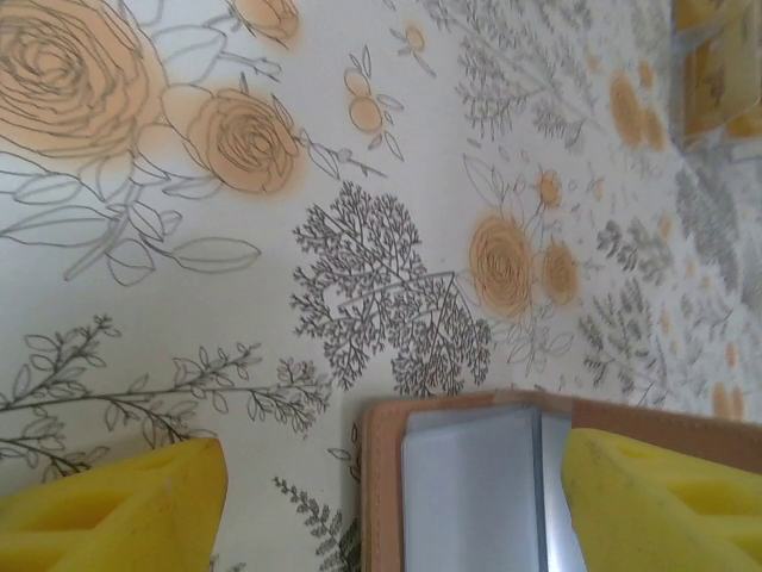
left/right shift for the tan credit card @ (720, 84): right by 231mm
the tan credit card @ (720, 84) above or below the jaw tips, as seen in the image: above
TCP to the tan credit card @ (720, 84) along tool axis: 281mm
